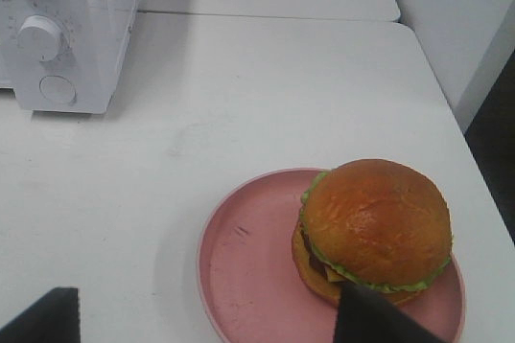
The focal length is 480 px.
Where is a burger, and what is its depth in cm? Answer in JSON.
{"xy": [376, 224], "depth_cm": 31.9}
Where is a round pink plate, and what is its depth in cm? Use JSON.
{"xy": [252, 302], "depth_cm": 38.7}
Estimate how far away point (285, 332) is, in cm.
37.1
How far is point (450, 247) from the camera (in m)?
0.337
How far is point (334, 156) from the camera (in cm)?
50.8
